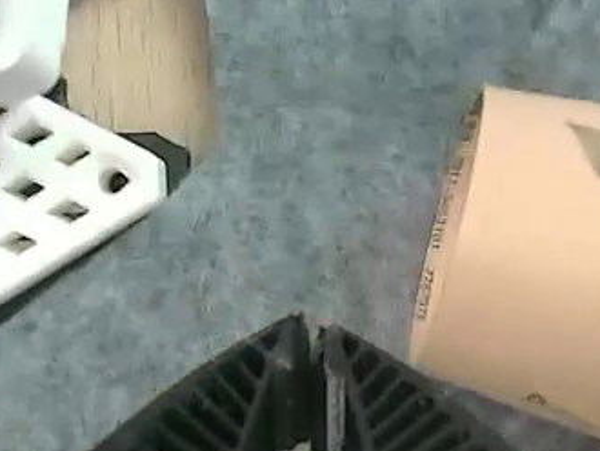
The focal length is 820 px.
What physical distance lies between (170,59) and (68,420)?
0.249ft

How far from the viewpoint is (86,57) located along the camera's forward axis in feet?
0.559

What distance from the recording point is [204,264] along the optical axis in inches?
6.78

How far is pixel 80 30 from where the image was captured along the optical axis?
0.170m

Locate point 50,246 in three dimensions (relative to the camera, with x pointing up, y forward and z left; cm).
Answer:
(-0.4, 15.8, 4.6)

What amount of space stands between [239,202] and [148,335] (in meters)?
0.033

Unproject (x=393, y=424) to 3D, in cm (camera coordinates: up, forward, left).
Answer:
(-2.6, 10.8, -1.2)

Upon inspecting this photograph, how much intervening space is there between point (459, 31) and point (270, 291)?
0.070m

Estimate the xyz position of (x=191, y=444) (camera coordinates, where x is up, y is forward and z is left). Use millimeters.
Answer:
(-27, 105, 13)

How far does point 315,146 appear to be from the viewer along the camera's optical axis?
0.177 metres

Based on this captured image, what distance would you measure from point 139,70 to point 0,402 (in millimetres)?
72

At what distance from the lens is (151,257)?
0.558 feet

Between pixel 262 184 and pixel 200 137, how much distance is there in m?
0.016

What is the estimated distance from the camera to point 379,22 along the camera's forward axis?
0.579 ft

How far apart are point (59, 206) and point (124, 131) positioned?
0.022 metres

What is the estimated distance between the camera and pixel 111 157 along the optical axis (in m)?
0.157

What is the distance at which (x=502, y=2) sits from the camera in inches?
7.07

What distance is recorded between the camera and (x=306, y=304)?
0.175 metres
